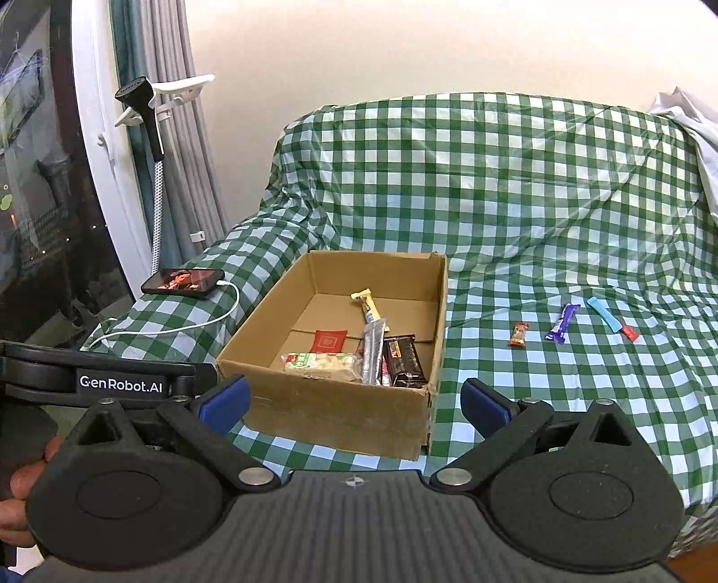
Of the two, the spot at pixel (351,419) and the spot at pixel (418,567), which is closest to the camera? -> the spot at pixel (418,567)
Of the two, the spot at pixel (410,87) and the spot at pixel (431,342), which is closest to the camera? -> the spot at pixel (431,342)
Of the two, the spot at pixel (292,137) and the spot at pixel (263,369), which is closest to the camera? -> the spot at pixel (263,369)
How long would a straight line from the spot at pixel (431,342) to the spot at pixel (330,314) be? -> 20.6 cm
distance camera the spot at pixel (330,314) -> 65.0 cm
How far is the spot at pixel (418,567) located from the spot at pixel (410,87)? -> 100.5 cm
